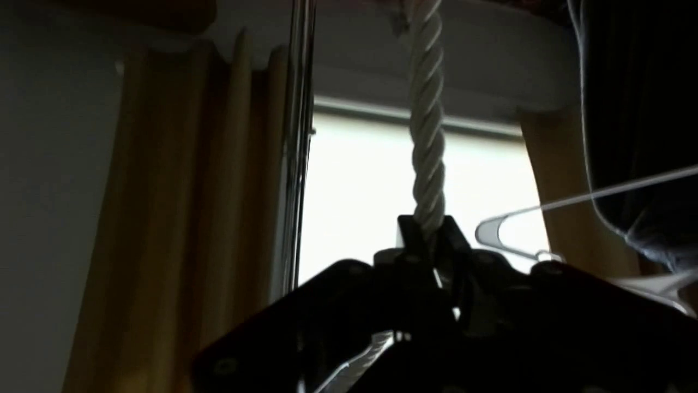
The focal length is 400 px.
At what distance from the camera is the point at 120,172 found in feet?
3.572

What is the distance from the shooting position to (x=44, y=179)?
1073 mm

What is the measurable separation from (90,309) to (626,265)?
65.53 inches

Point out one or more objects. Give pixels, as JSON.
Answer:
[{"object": "cord", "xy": [427, 109]}]

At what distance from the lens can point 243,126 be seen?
1.146 metres

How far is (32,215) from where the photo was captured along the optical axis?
3.412 ft

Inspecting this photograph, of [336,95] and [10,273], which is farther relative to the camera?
[336,95]

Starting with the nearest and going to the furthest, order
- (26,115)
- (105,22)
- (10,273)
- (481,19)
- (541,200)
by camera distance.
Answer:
(10,273) < (26,115) < (105,22) < (541,200) < (481,19)

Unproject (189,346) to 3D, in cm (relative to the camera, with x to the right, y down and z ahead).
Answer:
(-41.5, 37.8, 102.2)

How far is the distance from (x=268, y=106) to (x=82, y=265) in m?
0.654

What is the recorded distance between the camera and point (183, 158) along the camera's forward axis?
1117 mm

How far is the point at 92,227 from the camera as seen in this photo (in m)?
1.073

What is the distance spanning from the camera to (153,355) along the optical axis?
0.988m

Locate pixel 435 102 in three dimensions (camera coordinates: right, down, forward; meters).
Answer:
(0.031, -0.035, 0.146)

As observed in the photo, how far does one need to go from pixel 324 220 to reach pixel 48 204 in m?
0.763

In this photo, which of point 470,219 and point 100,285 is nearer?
point 100,285

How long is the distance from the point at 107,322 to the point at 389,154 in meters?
1.007

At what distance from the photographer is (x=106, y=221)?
41.58 inches
